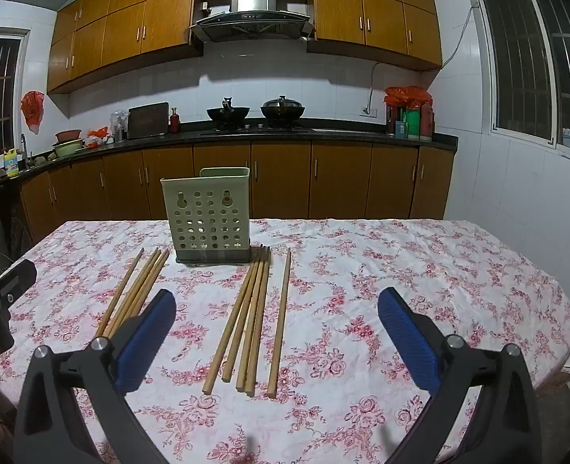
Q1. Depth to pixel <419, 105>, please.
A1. Measured from the camera, pixel <419, 105> is 165 cm away.

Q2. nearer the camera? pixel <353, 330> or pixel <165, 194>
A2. Weighing pixel <353, 330> against pixel <165, 194> for camera distance, the nearer is pixel <353, 330>.

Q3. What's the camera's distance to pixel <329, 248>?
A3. Relative to the camera, pixel <329, 248> sits at a depth of 45 cm.

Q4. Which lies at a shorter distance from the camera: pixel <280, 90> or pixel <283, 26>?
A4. Of pixel <280, 90> and pixel <283, 26>, the camera is closer to pixel <283, 26>.

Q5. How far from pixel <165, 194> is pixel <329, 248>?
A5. The distance separating pixel <329, 248> and pixel <165, 194> is roughly 30 cm.

